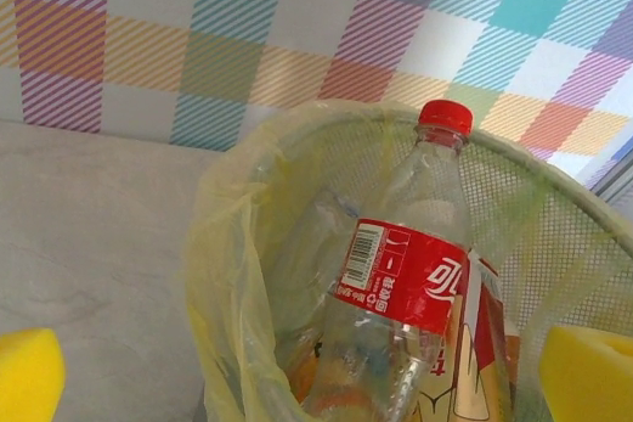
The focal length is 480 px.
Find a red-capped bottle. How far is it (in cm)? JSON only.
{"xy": [389, 310], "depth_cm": 23.9}
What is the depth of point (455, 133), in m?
0.27
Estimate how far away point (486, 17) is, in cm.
58.1
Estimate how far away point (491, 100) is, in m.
0.68
